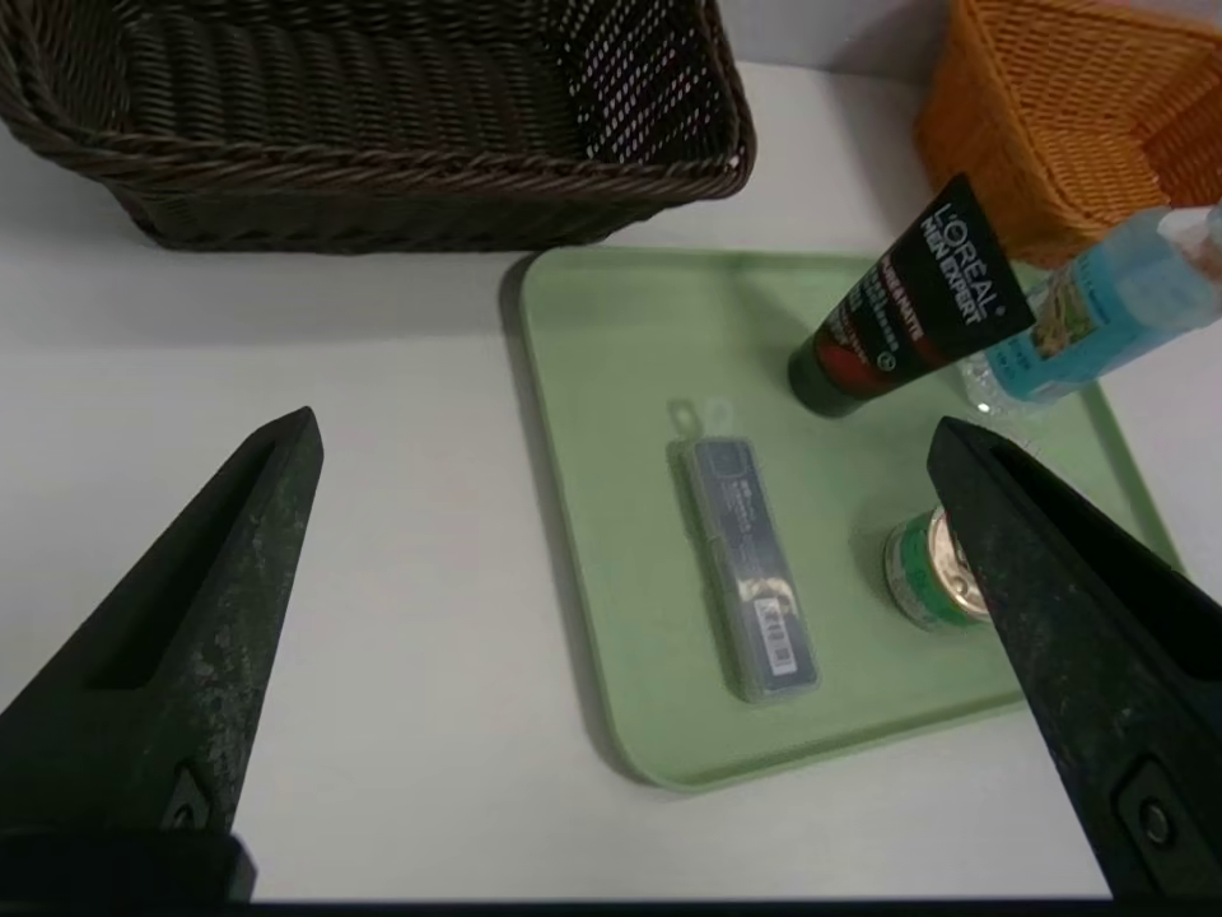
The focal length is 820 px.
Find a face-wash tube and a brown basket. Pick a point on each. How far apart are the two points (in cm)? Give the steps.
Face-wash tube: at (936, 303), depth ≈ 37.0 cm
Brown basket: at (313, 125), depth ≈ 40.7 cm
Gap in the image plane ≈ 30.9 cm
Depth gap = 40.7 - 37.0 = 3.7 cm
Distance = √(gap in the image plane² + depth gap²) = √(30.9² + 3.7²) = 31.1 cm
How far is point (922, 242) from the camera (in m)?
0.374
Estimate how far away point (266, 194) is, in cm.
29.6
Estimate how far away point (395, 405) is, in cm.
37.4
